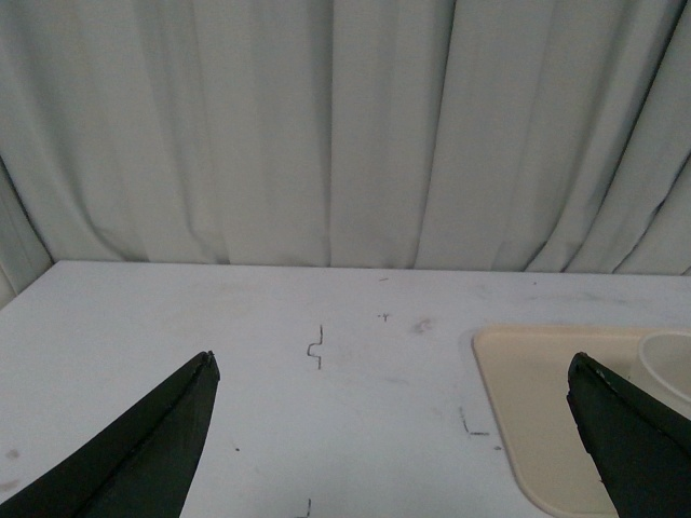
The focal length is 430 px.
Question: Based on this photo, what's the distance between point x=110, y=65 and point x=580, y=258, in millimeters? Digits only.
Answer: 629

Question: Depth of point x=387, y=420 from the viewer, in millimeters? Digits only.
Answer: 396

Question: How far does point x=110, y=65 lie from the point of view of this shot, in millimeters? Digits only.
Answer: 445

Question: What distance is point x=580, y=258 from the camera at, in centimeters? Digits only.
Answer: 60.3

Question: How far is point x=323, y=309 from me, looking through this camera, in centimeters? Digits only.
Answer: 54.2

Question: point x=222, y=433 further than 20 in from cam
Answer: no

